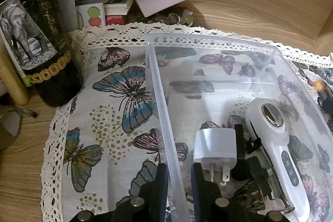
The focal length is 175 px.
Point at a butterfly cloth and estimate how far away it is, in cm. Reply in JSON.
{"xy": [112, 117], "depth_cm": 18.2}
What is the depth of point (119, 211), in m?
0.069
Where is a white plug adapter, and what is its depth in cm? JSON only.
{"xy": [214, 146], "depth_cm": 14.3}
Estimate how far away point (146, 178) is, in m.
0.154
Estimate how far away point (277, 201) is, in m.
0.143
